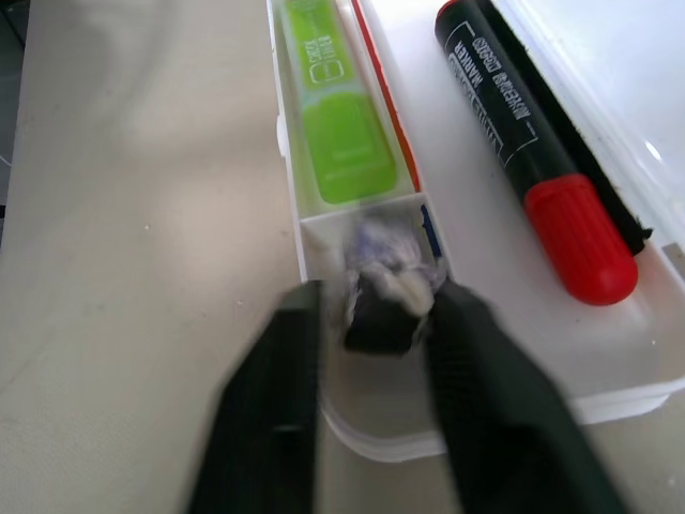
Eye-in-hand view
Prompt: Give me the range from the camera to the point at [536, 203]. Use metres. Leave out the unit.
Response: 0.111

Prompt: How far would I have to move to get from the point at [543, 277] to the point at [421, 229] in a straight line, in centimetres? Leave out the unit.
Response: 3.6

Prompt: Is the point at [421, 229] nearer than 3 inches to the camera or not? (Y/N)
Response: N.

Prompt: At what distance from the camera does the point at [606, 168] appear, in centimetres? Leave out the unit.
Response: 12.3

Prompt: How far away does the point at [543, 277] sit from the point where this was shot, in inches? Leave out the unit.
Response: 4.5

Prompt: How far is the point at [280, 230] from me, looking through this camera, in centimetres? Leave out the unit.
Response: 13.9

